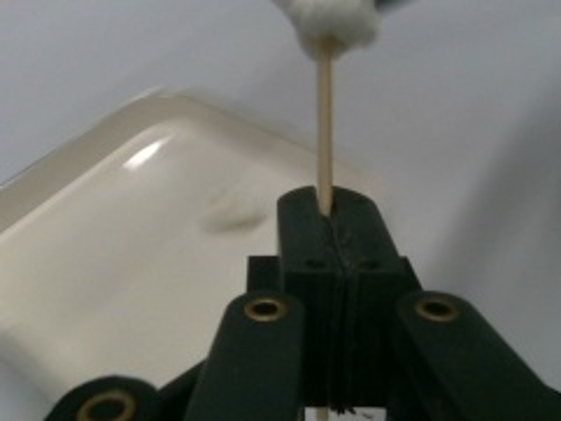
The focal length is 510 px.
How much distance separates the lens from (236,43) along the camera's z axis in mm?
337

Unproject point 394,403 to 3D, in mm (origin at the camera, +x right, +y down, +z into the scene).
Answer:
(17, 29, 77)

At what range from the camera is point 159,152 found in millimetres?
261

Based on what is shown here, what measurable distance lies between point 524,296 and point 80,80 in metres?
0.28

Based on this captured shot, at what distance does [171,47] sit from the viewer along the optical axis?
0.34 meters

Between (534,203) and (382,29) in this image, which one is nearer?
(534,203)

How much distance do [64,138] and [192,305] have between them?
13.7 centimetres

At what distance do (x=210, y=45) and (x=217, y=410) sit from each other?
0.31 m

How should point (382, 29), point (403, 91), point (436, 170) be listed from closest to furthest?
point (436, 170) < point (403, 91) < point (382, 29)

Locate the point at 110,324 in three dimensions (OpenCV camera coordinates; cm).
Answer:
(-6.6, 4.4, 19.5)

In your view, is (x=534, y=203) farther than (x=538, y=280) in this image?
Yes

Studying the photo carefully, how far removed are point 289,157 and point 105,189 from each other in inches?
3.60

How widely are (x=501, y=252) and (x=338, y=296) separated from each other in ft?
0.52

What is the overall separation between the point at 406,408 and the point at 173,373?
0.13 meters

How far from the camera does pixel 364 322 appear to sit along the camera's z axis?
0.08 meters

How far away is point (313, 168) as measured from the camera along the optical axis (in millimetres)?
242

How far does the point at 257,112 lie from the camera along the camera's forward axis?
0.934 feet

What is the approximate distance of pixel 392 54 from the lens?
0.32 metres

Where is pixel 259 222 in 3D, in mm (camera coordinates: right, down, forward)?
(-10, 5, 227)

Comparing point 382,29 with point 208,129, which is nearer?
point 208,129

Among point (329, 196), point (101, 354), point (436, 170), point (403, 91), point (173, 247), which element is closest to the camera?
point (329, 196)

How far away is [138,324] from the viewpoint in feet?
0.64

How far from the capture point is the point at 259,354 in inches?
2.51
